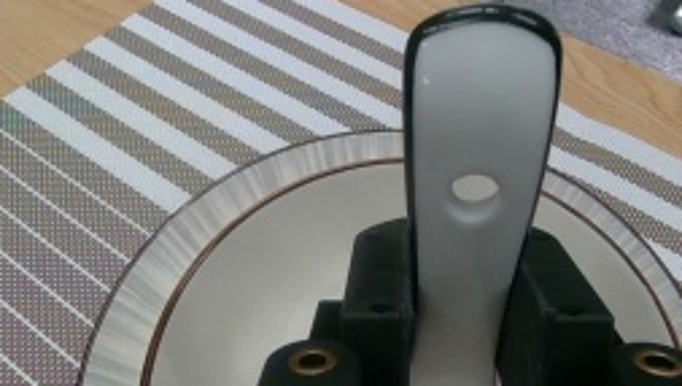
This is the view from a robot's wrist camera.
Prompt: Where in the image can you see the ribbed-rim plate?
Response: x=136, y=309

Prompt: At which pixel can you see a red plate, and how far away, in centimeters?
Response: This photo doesn't show any red plate.

Prompt: Tell me the distance from the camera to point x=580, y=49. [centimeters]
Response: 29.6 cm.

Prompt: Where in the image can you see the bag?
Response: I can't spot any bag.

